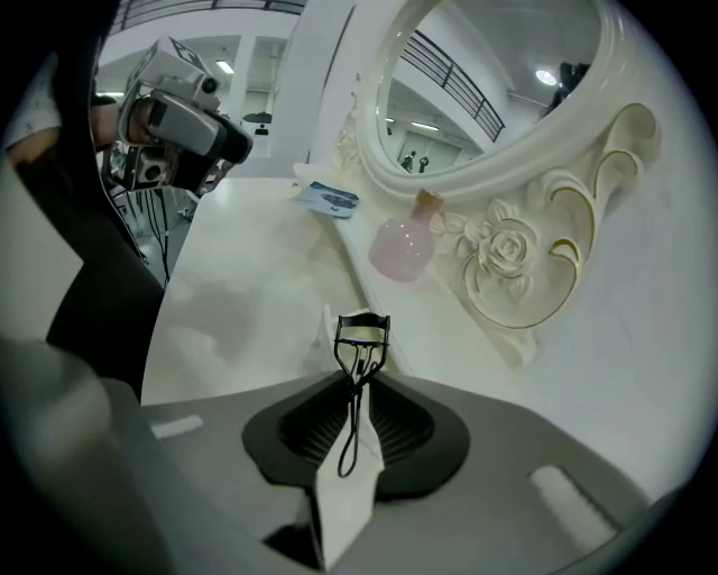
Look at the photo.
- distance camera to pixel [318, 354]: 0.209 metres
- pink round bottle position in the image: [401, 251]
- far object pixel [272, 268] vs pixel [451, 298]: pixel [272, 268]
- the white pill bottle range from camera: white pill bottle not visible
